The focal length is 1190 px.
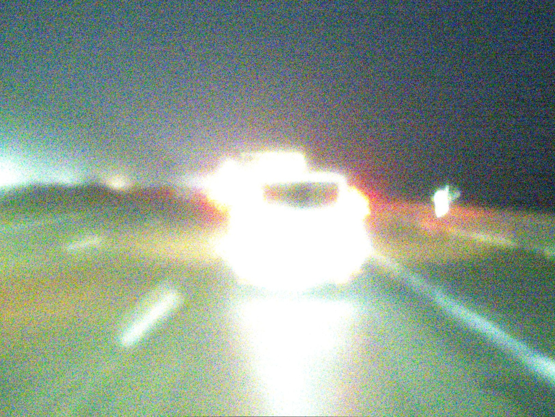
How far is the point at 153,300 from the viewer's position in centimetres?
1605

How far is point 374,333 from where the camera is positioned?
1321 cm

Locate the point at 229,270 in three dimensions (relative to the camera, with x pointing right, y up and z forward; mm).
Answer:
(-640, -820, 15828)

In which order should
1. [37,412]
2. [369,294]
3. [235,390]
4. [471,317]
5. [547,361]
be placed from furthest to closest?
[369,294] → [471,317] → [547,361] → [235,390] → [37,412]

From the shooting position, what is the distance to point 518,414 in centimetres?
832

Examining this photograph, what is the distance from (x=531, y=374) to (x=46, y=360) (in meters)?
4.27

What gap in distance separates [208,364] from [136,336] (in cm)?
213

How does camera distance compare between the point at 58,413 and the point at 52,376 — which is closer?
the point at 58,413

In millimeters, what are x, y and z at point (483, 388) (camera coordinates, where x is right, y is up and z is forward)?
(1576, -1371, 9139)

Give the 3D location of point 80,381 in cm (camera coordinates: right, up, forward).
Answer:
(-160, -139, 964)

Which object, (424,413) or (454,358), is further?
(454,358)

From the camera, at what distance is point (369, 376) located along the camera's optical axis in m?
10.1

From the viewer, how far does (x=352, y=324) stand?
51.8 feet

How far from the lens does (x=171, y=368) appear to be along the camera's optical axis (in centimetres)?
1017

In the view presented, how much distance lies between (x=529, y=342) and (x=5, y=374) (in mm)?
5282

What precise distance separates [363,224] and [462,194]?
83.4 feet

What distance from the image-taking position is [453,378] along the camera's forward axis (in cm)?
962

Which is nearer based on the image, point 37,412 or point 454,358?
point 37,412

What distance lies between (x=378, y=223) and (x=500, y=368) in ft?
18.1

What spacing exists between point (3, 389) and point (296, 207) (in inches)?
288

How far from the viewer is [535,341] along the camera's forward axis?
12.6 meters

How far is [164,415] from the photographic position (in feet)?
26.7

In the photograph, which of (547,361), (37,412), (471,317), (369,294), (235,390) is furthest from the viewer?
(369,294)
